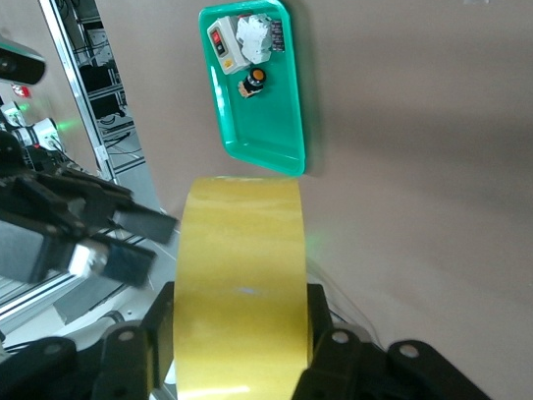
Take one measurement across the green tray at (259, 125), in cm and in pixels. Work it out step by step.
True size: about 33.1 cm
Edge pixels: (242, 2), (262, 165)
Size in the image = sqrt((262 - 242)^2 + (165 - 2)^2) = 164 px
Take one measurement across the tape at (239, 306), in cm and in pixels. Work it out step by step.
True size: about 4.9 cm
Edge pixels: (176, 288), (305, 288)
Size in the image = 305 - 176 = 129 px
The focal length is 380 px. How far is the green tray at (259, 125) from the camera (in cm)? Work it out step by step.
Depth = focal length * true size / size in the image = 380 * 33.1 / 164 = 76.7 cm
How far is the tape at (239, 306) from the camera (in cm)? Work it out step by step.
Depth = focal length * true size / size in the image = 380 * 4.9 / 129 = 14.4 cm
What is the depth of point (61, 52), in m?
1.774
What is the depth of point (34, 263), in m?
0.190
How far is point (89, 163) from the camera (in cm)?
214.0
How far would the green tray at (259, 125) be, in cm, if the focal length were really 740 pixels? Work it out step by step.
Depth = focal length * true size / size in the image = 740 * 33.1 / 164 = 149.4 cm
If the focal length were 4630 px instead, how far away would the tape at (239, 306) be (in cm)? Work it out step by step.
Depth = focal length * true size / size in the image = 4630 * 4.9 / 129 = 175.9 cm
